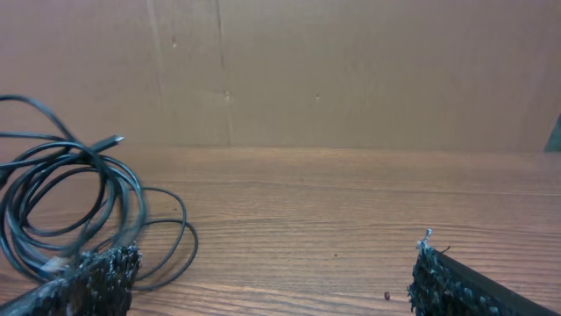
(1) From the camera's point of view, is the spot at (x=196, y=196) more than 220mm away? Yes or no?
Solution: Yes.
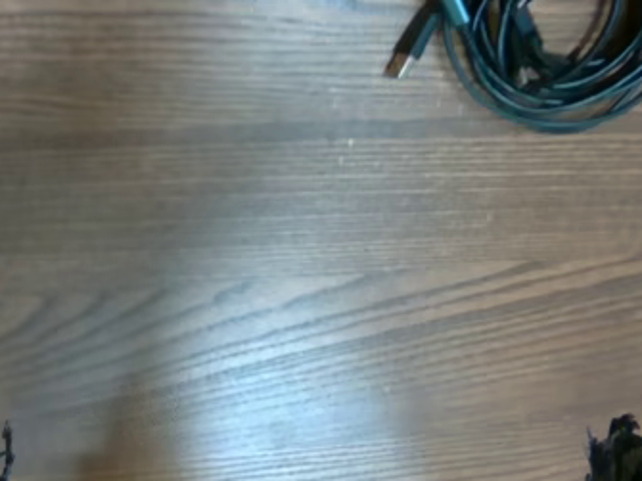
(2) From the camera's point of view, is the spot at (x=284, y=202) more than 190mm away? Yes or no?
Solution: Yes.
